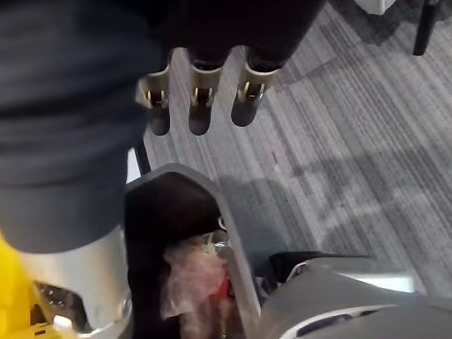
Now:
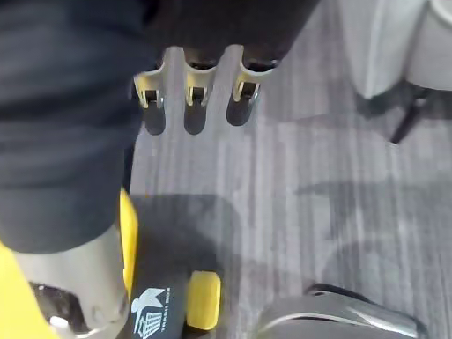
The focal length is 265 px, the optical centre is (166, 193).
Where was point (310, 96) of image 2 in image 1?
[309, 48]
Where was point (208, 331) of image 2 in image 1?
hidden
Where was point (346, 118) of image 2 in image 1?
[357, 51]
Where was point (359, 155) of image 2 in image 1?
[389, 78]
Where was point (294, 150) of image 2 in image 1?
[318, 102]
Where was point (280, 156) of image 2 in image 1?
[306, 113]
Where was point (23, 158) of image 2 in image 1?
on the gripper
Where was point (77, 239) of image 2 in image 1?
on the gripper
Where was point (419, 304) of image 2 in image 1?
out of view
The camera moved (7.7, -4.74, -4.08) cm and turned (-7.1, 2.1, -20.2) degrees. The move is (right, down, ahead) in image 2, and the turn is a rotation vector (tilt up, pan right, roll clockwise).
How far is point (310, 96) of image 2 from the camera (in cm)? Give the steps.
Same point in image 1: (309, 48)
Lens distortion: small
Corrected for the turn = (309, 48) rotated by (7.1, -2.1, 20.2) degrees = (354, 68)
Parallax in x = 354 − 310 = 44 px
Pixels from centre = 354 − 166 = 188 px
Depth = (focal length × move right − pixels from centre × move ahead) / parallax = (265 × 7.7 − 188 × (-4.08)) / 44 = (2040.5 − (-767.04)) / 44 = 2807.54 / 44 = 63.8 cm
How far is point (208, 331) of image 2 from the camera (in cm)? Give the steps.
Same point in image 1: hidden, so can't triangulate
Depth by eye ≈ 55.0 cm
